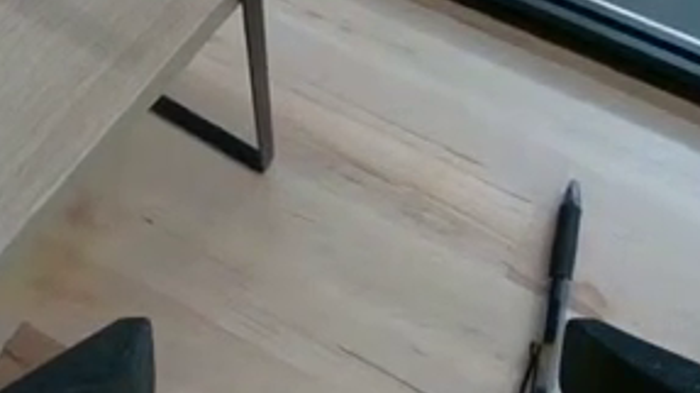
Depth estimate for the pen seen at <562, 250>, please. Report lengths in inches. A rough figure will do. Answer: 15
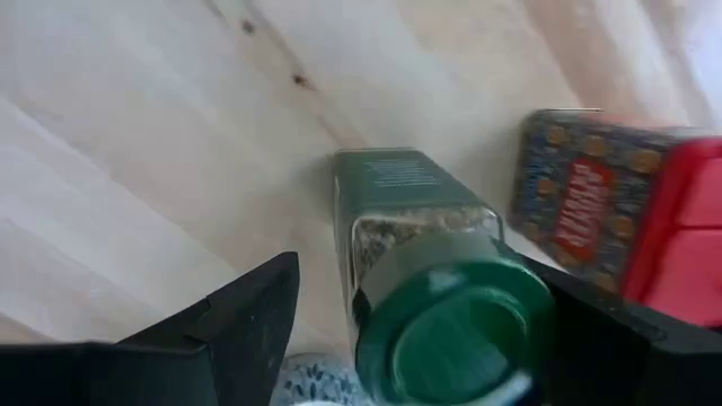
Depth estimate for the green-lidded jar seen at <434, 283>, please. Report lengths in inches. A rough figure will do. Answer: 3
